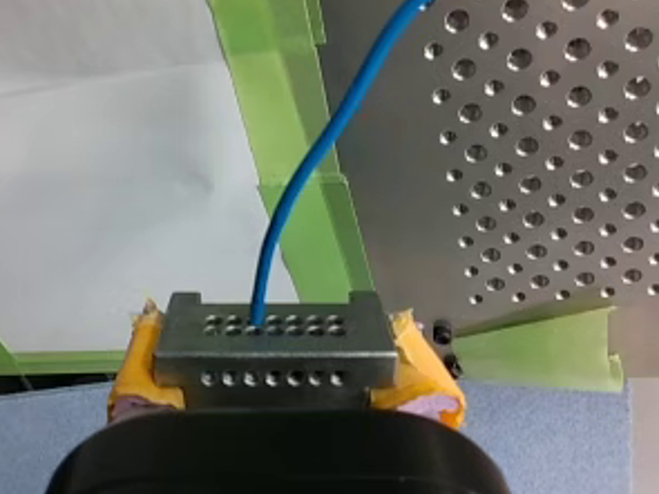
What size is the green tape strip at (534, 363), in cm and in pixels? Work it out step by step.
True size ≈ 7.3 cm
Endpoints: (468, 376), (606, 350)
Size in the image = sqrt((606 - 468)^2 + (376 - 350)^2) = 140 px
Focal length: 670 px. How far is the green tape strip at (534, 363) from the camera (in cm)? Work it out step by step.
Depth = focal length * true size / size in the image = 670 * 7.3 / 140 = 34.9 cm
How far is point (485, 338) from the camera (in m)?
0.37
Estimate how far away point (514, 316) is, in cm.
35.2
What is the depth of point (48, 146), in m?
0.35
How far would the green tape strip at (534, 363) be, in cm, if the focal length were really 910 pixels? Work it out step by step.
Depth = focal length * true size / size in the image = 910 * 7.3 / 140 = 47.5 cm
